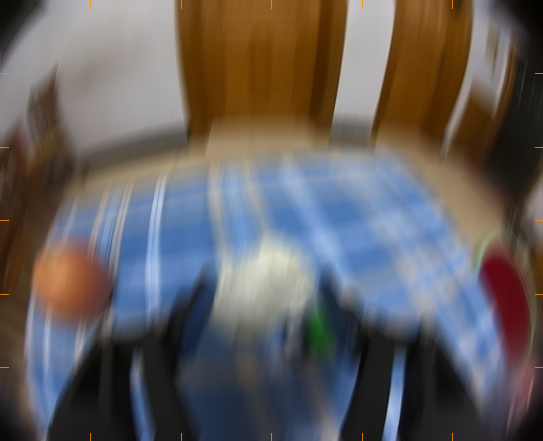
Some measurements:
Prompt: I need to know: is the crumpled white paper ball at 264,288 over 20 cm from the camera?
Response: no

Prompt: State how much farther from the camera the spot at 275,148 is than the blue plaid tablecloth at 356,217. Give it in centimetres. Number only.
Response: 112.3

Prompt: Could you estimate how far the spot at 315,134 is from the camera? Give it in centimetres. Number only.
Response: 143.1

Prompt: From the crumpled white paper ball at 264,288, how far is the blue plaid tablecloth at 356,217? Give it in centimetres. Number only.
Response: 13.3

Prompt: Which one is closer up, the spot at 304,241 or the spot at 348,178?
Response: spot at 304,241

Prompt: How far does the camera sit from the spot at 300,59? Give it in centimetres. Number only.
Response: 110.6

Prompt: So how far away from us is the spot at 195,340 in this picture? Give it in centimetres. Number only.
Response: 7.6

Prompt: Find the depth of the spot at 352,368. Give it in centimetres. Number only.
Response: 11.1

